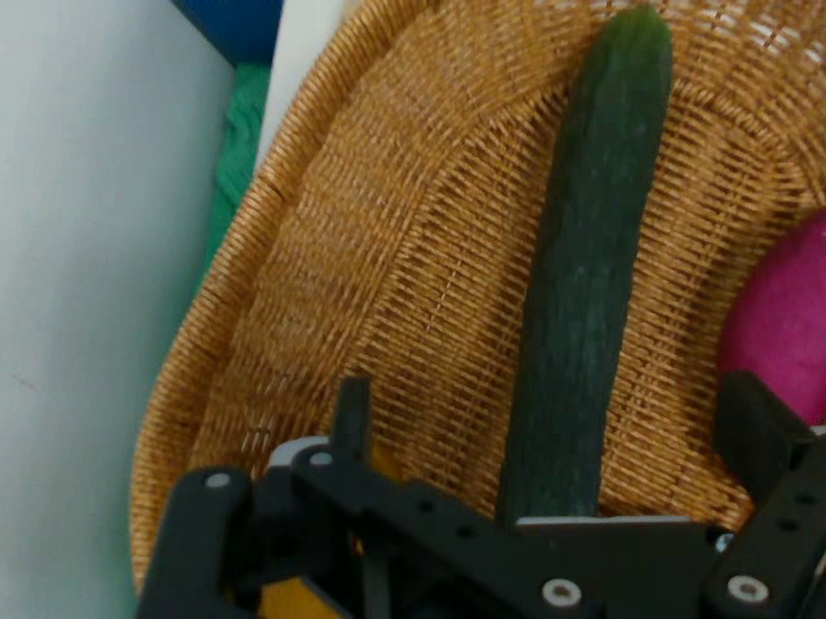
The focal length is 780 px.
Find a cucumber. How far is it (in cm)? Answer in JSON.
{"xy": [577, 297], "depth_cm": 28.8}
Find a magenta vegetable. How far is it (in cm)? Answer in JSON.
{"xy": [776, 323], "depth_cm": 28.2}
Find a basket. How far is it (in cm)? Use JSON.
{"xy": [374, 257], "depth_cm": 33.8}
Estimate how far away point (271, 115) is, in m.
0.384
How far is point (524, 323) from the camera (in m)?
0.302
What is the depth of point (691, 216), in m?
0.330
